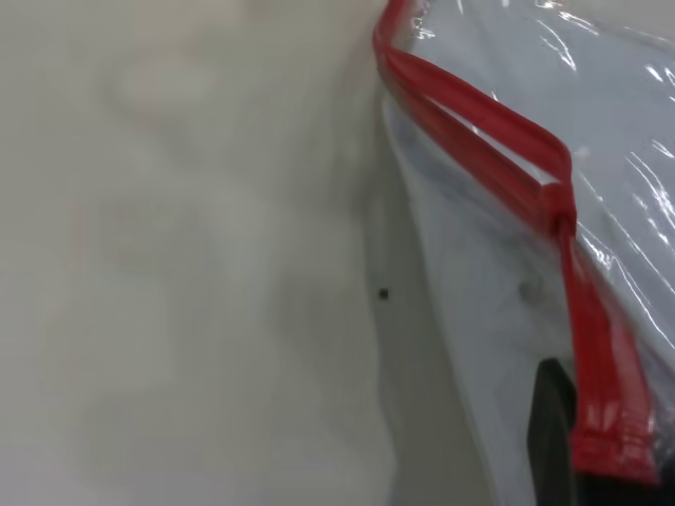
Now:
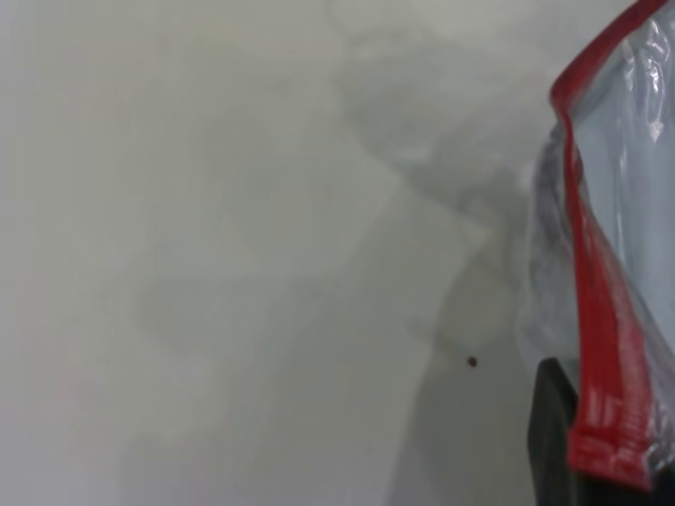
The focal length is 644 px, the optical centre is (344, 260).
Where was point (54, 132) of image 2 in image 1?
out of view
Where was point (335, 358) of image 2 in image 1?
[233, 314]
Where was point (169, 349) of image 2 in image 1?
[37, 334]
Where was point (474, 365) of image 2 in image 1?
[385, 297]
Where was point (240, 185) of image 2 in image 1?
[99, 125]
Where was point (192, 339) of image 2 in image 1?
[63, 318]
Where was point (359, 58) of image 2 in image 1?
out of view
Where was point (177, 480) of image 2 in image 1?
[65, 483]
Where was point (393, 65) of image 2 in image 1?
out of view
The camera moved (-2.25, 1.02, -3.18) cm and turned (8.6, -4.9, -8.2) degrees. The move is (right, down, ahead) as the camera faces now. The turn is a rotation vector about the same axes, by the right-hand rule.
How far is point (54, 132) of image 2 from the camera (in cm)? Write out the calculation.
In image 1: out of view, so can't triangulate
Estimated depth: about 33.9 cm
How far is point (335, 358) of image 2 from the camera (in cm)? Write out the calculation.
In image 1: (233, 314)
Lens distortion: small
With the camera's turn undone = (233, 314) rotated by (-8.6, 4.9, 8.2) degrees = (274, 399)
Disparity in x = 274 - 335 = -61 px
Pixels from centre = 274 - 344 = -70 px
Depth = (focal length * move right - pixels from centre * move ahead) / disparity = (644 * (-2.25) - (-70) * (-3.18)) / (-61) = (-1449 - 222.6) / (-61) = -1671.6 / (-61) = 27.4 cm
